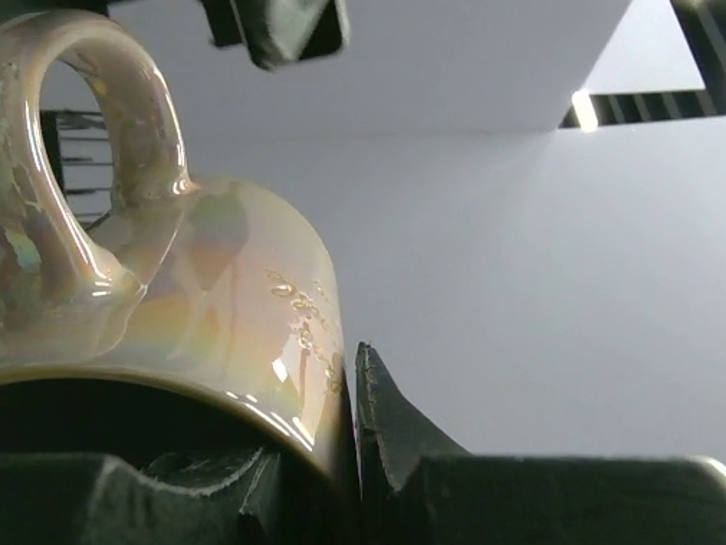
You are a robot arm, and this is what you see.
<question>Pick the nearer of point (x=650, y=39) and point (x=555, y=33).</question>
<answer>point (x=555, y=33)</answer>
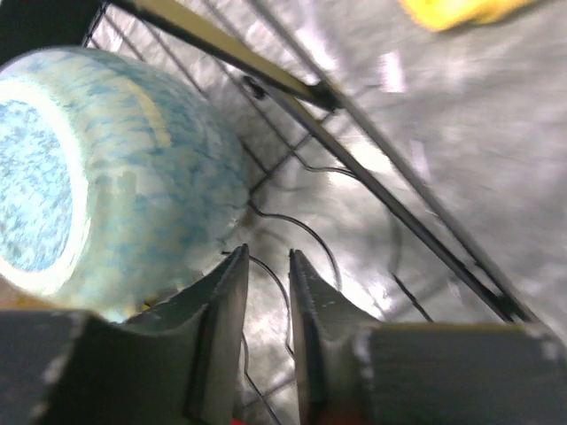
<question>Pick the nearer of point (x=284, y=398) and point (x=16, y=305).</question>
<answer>point (x=16, y=305)</answer>
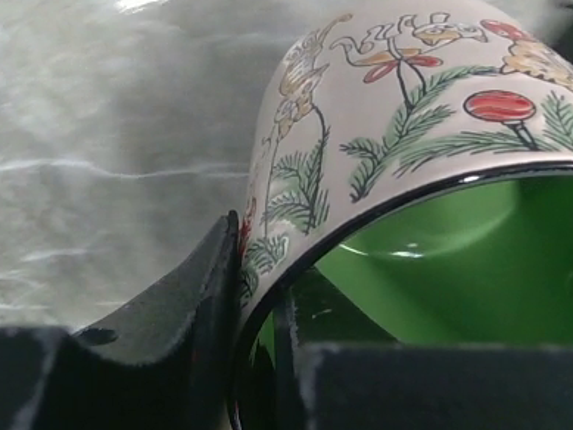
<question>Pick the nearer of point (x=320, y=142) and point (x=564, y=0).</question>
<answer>point (x=320, y=142)</answer>
